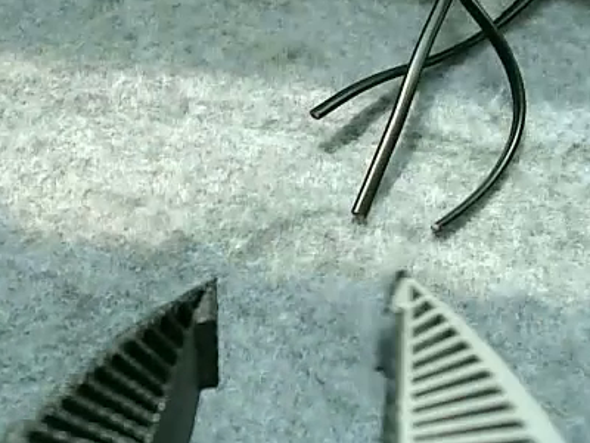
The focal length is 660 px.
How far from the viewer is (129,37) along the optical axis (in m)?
0.241

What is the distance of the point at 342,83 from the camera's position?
0.244 m

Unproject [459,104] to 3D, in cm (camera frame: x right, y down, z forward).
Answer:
(6.0, -4.3, 24.8)

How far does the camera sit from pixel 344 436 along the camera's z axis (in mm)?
192

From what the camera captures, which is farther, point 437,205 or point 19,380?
point 437,205

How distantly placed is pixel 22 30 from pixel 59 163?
2.33 inches

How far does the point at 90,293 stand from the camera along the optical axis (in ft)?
0.652

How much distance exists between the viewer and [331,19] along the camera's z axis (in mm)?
257

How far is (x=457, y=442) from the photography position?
0.088 meters

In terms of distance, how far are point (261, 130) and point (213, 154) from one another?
20 mm

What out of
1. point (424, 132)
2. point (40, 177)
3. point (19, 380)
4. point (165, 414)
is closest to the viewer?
point (165, 414)

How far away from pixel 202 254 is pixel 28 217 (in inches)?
2.23

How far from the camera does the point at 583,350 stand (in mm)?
216

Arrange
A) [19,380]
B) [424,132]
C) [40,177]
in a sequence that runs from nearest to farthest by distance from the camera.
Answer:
1. [19,380]
2. [40,177]
3. [424,132]

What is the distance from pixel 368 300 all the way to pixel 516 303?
50mm

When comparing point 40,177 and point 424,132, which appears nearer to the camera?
point 40,177

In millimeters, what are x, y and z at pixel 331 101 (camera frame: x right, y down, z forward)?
(12, -42, 230)

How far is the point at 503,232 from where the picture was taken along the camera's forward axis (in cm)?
23.0

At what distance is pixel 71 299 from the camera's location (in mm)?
197

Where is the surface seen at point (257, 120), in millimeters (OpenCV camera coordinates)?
(-13, -35, 232)
